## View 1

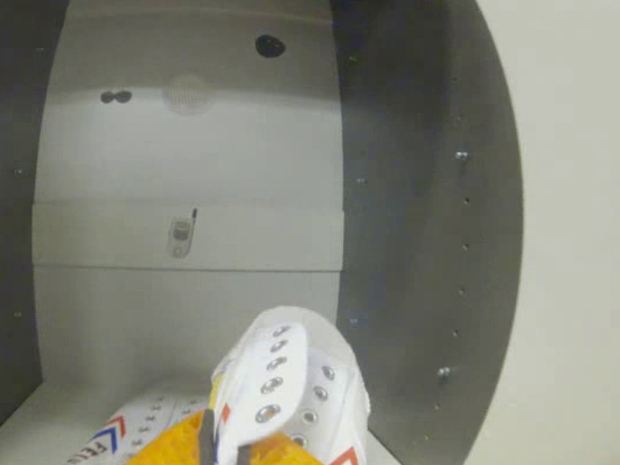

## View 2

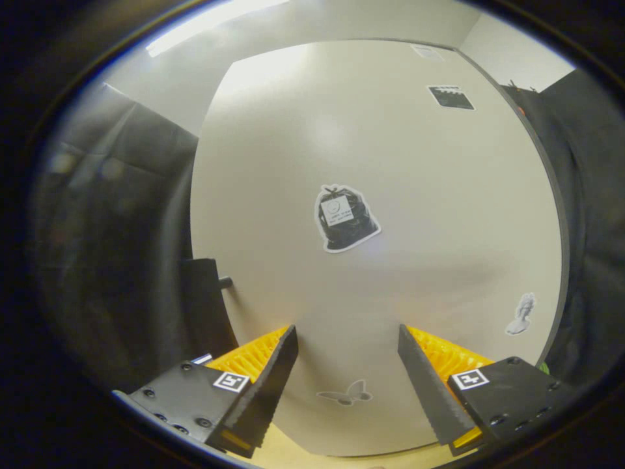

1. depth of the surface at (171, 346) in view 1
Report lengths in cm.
36.2
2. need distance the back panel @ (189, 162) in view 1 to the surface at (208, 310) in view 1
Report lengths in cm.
17.7
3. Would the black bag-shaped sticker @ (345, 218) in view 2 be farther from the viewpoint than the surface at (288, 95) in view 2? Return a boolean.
false
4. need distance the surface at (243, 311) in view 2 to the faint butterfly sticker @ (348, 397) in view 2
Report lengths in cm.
11.8
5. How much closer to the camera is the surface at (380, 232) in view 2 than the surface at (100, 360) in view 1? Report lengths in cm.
20.4
